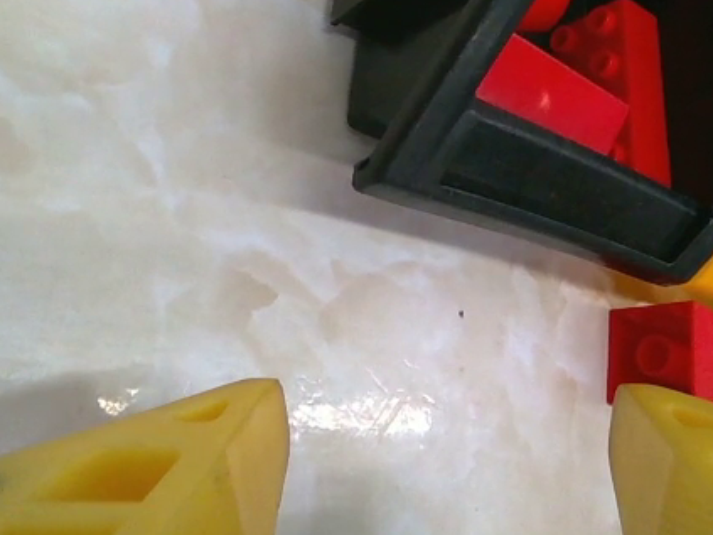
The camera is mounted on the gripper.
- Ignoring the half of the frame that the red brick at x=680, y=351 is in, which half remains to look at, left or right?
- Left
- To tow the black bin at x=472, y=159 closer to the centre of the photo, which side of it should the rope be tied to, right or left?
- Left
